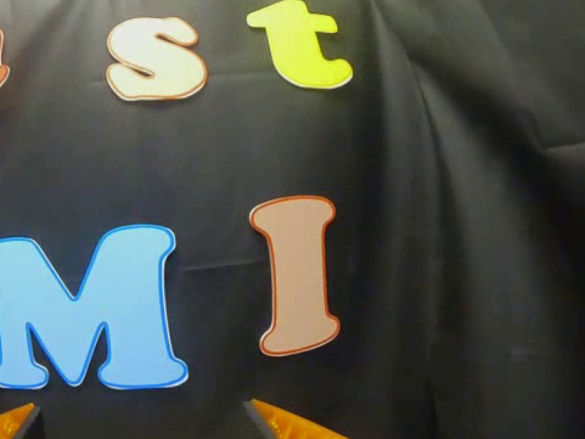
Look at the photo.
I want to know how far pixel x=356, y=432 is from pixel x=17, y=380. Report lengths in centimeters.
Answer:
64.7
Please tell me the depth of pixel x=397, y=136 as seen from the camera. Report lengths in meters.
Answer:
0.762
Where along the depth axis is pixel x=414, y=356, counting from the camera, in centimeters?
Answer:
68.3
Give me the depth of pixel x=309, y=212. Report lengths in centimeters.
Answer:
67.5
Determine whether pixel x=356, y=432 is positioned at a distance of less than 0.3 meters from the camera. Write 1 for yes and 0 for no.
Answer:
0
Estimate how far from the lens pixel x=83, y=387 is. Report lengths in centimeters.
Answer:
50.2
